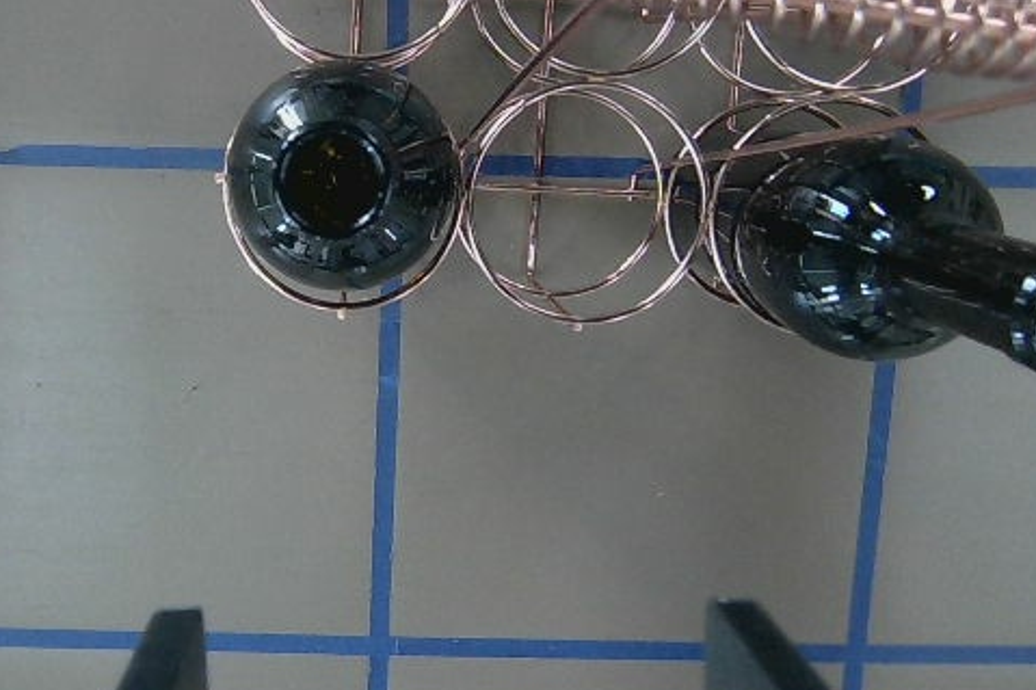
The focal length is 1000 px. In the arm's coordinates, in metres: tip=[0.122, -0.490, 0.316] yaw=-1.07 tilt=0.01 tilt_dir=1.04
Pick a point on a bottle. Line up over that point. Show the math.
Bottle: at (340, 165)
Spot straight below the gripper: (407, 339)
Gap right in the image ≈ -0.018 m
Gap up in the image ≈ 0.077 m
Image right, in the arm's axes = (cos(yaw), sin(yaw)) = (cos(-1.07), sin(-1.07)) = (0.480, -0.877)
Image up, in the arm's axes = (-sin(yaw), cos(yaw)) = (0.877, 0.480)
Move = gap right × image right + gap up × image up = -0.018 × (0.480, -0.877) + 0.077 × (0.877, 0.480) = (0.059, 0.053) m
New position = tip + move = (0.122, -0.490) + (0.059, 0.053) = (0.181, -0.437) m
Length of the move = √(0.059² + 0.053²) = 0.079 m
Lined up before the move (within 0.02 m)? 0.079 ≥ 0.02, so no
